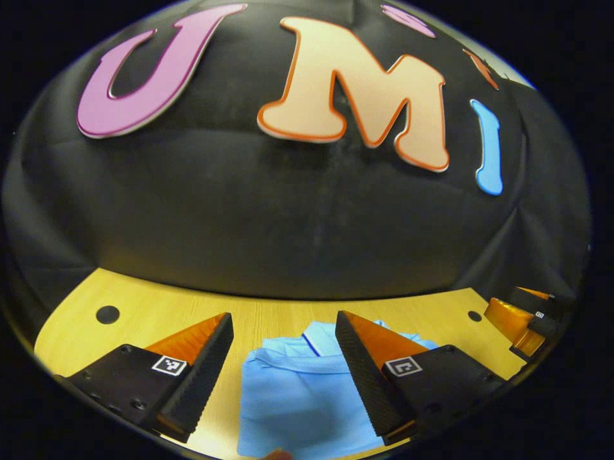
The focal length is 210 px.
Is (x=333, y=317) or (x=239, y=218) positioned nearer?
(x=239, y=218)

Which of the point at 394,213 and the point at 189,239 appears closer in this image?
the point at 189,239

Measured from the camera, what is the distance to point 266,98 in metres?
0.203

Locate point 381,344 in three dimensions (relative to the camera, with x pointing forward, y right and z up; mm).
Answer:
(91, 43, -71)

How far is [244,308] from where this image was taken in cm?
32.8

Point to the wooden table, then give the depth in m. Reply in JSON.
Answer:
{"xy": [167, 306], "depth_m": 0.277}

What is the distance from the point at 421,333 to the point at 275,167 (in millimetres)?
431

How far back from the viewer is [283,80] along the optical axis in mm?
194

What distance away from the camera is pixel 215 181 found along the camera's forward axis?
0.244 m

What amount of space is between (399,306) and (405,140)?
14.90 inches

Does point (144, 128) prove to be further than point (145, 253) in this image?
No

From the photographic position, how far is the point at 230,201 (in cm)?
26.2

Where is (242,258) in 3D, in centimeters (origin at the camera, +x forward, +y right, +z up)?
(31.2, -10.2, -5.2)

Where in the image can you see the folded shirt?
[295,399]

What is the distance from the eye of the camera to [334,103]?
219 millimetres

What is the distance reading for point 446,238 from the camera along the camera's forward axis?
0.366 meters

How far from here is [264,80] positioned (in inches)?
7.47

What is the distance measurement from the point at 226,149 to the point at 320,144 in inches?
4.77

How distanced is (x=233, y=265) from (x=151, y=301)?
18.9 cm
